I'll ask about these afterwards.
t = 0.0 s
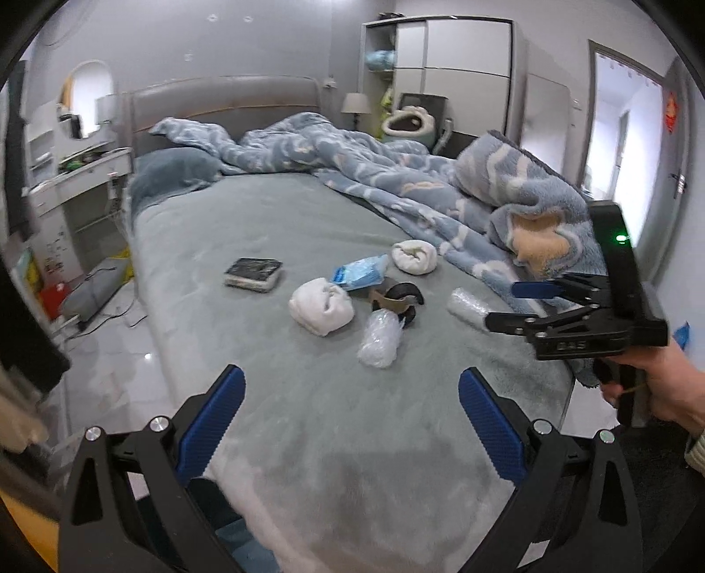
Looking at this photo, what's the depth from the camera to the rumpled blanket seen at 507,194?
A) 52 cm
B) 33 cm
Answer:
B
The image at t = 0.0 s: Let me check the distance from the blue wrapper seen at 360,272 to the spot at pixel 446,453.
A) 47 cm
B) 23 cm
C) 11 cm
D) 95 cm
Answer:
B
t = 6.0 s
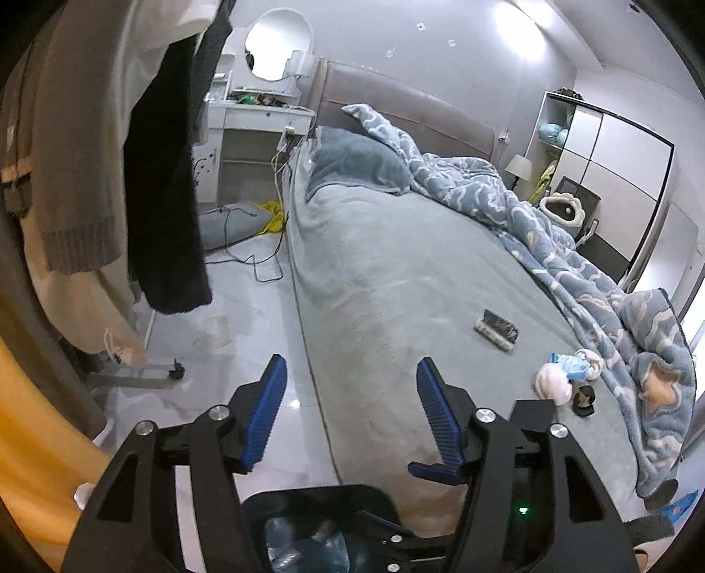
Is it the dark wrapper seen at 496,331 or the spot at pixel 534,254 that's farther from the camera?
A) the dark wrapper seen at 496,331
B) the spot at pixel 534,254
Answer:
B
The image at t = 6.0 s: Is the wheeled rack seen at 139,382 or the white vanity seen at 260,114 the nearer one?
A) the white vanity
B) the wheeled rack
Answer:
B
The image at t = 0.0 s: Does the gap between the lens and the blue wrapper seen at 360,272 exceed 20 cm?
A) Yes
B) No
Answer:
A
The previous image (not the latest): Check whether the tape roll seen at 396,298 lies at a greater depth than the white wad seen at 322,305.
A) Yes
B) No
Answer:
A
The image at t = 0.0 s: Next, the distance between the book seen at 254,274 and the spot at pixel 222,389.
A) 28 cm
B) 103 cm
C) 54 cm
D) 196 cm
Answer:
A
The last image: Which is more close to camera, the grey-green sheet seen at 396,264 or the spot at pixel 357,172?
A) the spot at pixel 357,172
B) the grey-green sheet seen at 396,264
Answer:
B
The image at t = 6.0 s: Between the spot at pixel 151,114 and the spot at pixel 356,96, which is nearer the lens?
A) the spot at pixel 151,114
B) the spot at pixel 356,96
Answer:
A
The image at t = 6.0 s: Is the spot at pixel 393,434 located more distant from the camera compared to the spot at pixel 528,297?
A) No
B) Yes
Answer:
A
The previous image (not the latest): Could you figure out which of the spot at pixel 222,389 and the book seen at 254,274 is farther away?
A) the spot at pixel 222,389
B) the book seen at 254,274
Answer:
B
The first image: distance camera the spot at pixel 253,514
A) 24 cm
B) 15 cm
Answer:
B
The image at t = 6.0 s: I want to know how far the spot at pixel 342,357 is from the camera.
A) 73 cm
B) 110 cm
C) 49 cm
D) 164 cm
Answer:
C
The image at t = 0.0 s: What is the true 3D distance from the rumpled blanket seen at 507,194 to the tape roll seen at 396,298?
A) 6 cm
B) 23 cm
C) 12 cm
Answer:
B
